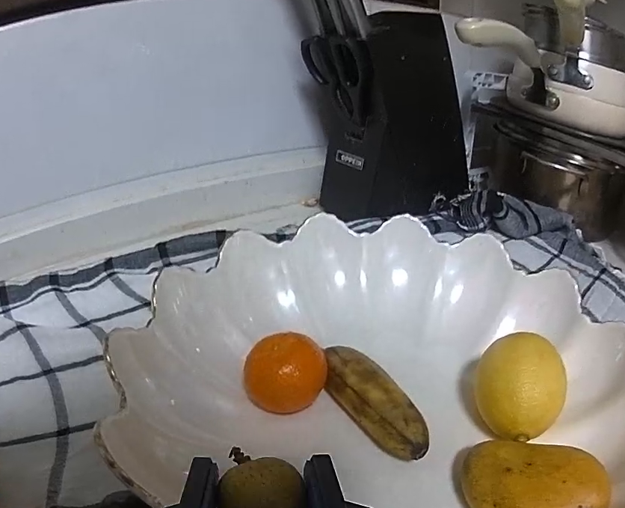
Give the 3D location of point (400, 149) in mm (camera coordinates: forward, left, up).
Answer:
(454, -89, 107)

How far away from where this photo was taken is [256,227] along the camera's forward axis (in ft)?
1.575

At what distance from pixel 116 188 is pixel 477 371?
37.5 cm

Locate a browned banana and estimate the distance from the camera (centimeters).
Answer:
(377, 402), 22.2 centimeters

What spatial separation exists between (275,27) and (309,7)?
0.173 feet

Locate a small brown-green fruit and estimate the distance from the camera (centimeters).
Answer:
(261,498), 10.0 centimeters

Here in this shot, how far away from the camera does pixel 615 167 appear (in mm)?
462

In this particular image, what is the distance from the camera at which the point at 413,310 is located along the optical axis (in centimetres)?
31.7

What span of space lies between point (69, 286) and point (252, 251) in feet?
0.624

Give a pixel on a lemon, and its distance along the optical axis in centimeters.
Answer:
(521,385), 21.1 centimeters

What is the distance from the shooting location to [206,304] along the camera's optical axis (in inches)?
10.66

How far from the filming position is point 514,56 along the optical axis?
59.6 cm

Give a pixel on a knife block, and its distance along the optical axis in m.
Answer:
[390,118], 0.431 m

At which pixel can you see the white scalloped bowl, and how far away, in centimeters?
[403, 283], 32.2 centimeters

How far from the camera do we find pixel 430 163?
48.3cm

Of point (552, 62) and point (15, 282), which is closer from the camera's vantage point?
point (15, 282)

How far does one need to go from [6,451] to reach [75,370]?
3.09 inches

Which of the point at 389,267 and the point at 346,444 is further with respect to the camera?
the point at 389,267

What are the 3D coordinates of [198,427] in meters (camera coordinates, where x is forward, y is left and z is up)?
(0.219, 0.058, -0.088)

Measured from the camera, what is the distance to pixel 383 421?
0.704 ft

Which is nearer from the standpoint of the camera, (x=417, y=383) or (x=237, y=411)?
(x=237, y=411)

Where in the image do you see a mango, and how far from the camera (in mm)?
(536,491), 160 mm

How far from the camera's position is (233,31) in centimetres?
43.5
